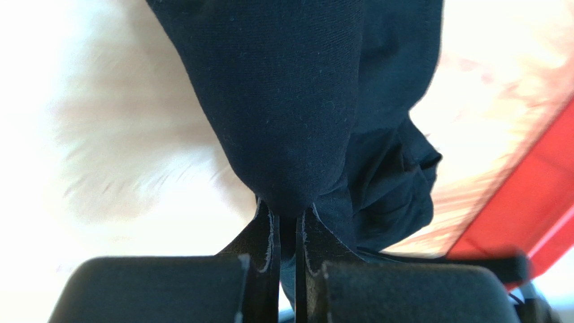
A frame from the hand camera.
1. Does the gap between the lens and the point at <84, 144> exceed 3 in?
yes
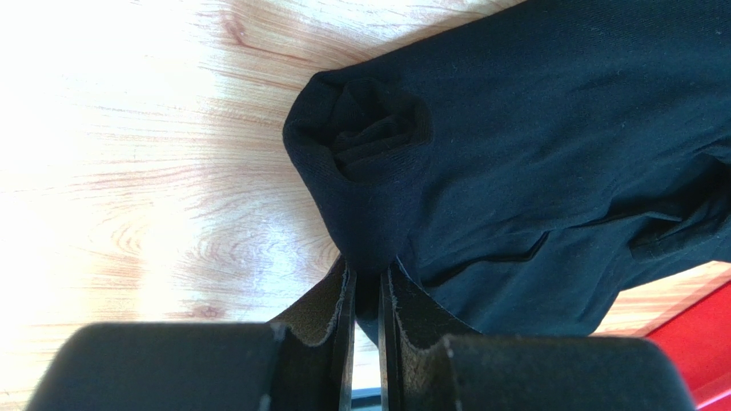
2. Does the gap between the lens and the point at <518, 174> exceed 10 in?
no
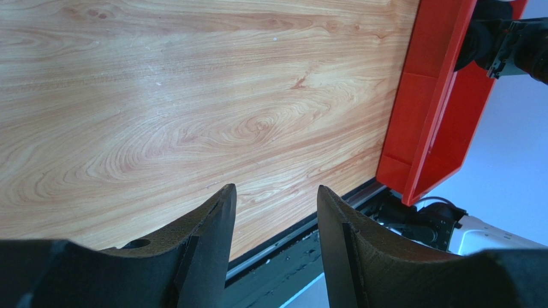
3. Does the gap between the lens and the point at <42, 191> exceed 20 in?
no
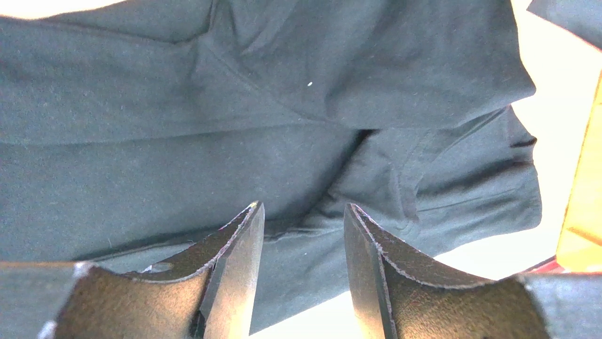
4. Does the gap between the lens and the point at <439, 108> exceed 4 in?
yes
